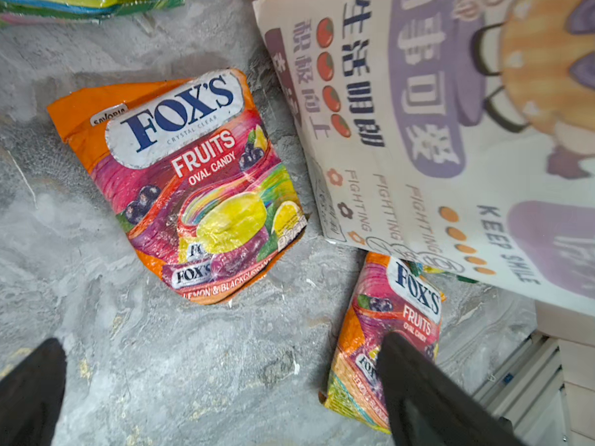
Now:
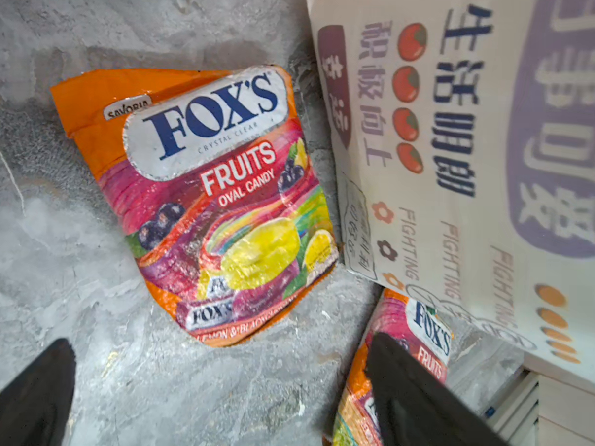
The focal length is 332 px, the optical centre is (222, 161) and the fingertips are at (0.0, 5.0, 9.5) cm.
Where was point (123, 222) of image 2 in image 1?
[113, 204]
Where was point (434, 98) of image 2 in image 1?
[344, 73]
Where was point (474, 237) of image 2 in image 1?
[394, 181]
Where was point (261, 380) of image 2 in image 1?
[254, 341]
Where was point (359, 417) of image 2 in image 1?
[350, 372]
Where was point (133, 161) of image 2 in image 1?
[115, 155]
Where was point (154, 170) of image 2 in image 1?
[133, 161]
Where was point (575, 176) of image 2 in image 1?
[432, 113]
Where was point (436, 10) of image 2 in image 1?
[337, 6]
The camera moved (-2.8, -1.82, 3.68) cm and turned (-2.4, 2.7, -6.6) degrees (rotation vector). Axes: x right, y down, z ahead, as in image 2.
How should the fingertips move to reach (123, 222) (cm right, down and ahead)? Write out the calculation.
Same point in image 1: (113, 204)
Lens distortion: small
With the camera's turn undone = (113, 204) rotated by (2.4, -2.7, 6.6) degrees = (92, 177)
Disparity in y = 177 - 222 = -45 px
Pixels from centre = 177 - 161 = 16 px
Depth = (focal length * move down - pixels from centre * move ahead) / disparity = (332 * (-1.82) - 16 * 3.68) / (-45) = (-604.24 - 58.88) / (-45) = -663.12 / (-45) = 14.7 cm
Right of the camera: about -4.3 cm
Down from the camera: about 2.5 cm
Offset = (right, down, depth) - fingertips = (-4.3, 2.5, 14.7) - (0.0, 5.0, 9.5) = (-4.3, -2.5, 5.2) cm
Is that point where the fingertips would close? no
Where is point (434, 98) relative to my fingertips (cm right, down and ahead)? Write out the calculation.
Same point in image 1: (344, 73)
Lens distortion: small
With the camera's turn undone = (344, 73) rotated by (2.4, -2.7, 6.6) degrees = (338, 73)
Disparity in x = 338 - 434 = -96 px
Pixels from centre = 338 - 222 = 116 px
Depth = (focal length * move right - pixels from centre * move ahead) / disparity = (332 * (-2.8) - 116 * 3.68) / (-96) = (-929.6 - 426.88) / (-96) = -1356.48 / (-96) = 14.1 cm
Right of the camera = (x - centre x) * depth / focal length = (434 - 222) * 14.1 / 332 = 9.0 cm
Down from the camera = (y - centre y) * depth / focal length = (98 - 161) * 14.1 / 332 = -2.7 cm
Offset = (right, down, depth) - fingertips = (9.0, -2.7, 14.1) - (0.0, 5.0, 9.5) = (9.0, -7.7, 4.6) cm
Is that point where the fingertips would close? no
